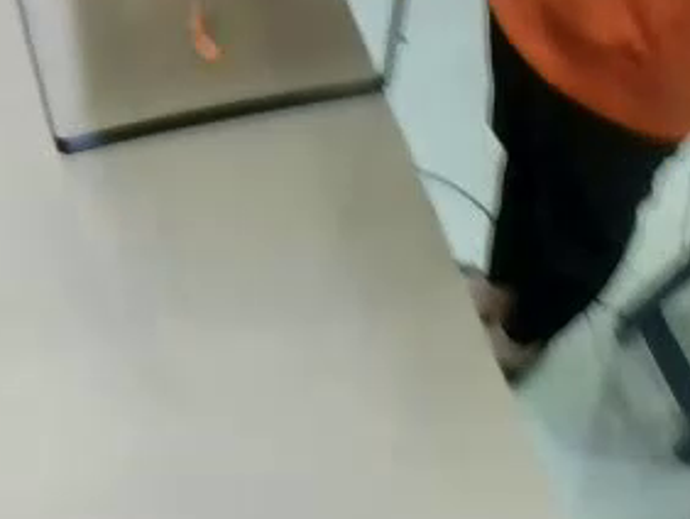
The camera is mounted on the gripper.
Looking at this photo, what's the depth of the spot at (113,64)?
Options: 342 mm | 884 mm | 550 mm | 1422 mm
550 mm
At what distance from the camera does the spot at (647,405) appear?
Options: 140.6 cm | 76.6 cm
140.6 cm
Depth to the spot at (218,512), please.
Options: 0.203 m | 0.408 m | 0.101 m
0.408 m
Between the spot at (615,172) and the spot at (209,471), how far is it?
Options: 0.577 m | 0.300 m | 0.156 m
0.577 m
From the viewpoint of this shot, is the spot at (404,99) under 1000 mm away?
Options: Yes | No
No
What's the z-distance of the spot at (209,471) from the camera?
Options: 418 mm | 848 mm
418 mm
